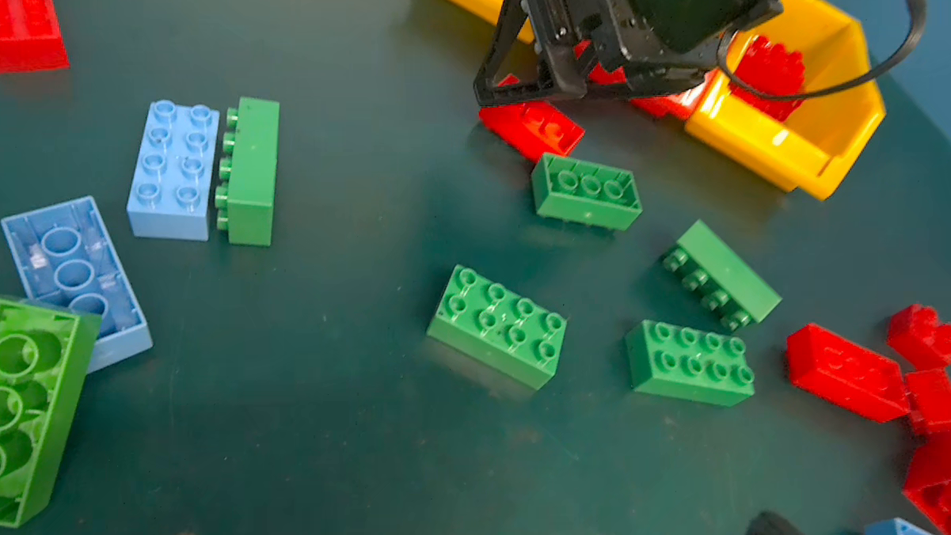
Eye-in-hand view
Operator: If the blue brick located at column 58, row 237 were shoved to the left across the picture, would it head toward the edge or the middle?
Robot: The edge.
Operator: In a swap of the green lego located at column 580, row 191 and the blue brick located at column 58, row 237, is the green lego located at column 580, row 191's trip across the image toward the right or left?
Robot: Left.
Operator: If two balls were rolled at equal speed straight from the camera, one to the blue brick located at column 58, row 237 and one to the green lego located at column 580, row 191, which object would be hit first, the blue brick located at column 58, row 237 or the green lego located at column 580, row 191?
Robot: The blue brick.
